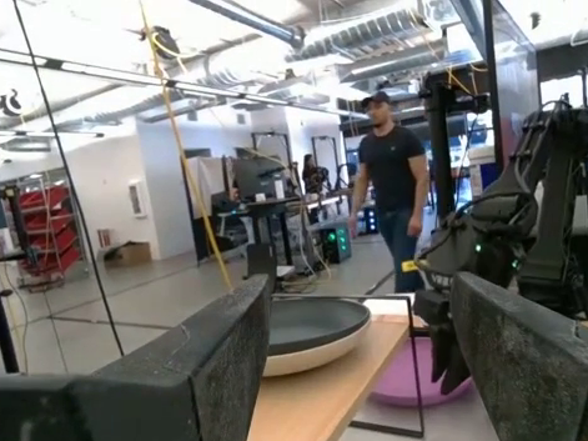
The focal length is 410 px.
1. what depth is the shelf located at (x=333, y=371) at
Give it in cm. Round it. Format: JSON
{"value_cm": 39}
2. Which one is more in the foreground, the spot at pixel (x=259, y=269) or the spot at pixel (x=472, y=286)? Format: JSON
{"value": "spot at pixel (x=472, y=286)"}
